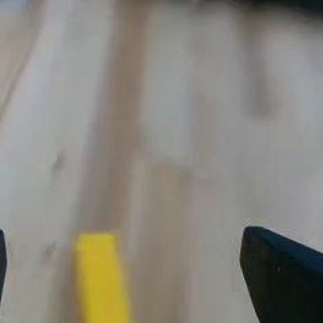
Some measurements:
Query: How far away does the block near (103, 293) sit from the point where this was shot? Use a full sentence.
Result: The camera's distance to the block near (103, 293) comes out to 25.4 cm.
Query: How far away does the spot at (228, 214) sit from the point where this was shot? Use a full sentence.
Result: The camera's distance to the spot at (228, 214) comes out to 34.4 cm.
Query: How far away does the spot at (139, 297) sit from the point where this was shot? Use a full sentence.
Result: The camera's distance to the spot at (139, 297) comes out to 27.7 cm.
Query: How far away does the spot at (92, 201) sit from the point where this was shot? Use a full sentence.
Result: The camera's distance to the spot at (92, 201) comes out to 31.6 cm.
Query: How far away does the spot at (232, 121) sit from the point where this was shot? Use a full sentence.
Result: The camera's distance to the spot at (232, 121) comes out to 41.9 cm.
